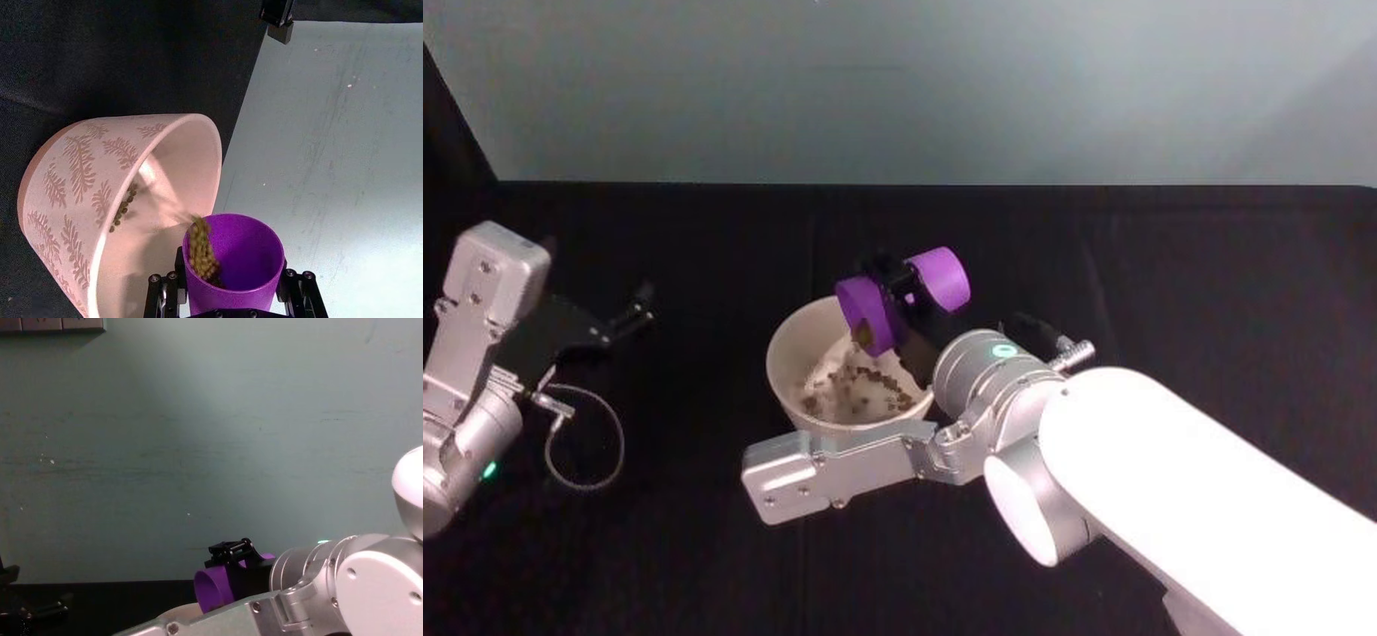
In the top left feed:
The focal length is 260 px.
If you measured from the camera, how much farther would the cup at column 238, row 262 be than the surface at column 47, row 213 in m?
0.041 m

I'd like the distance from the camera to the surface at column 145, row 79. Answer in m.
0.219 m

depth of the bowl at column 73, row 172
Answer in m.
0.121 m

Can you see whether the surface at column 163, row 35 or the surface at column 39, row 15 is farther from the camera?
the surface at column 163, row 35

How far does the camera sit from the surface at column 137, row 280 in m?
0.189 m

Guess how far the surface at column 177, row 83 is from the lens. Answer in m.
0.266 m

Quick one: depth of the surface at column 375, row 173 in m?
0.655 m

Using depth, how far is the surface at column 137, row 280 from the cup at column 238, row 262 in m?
0.079 m

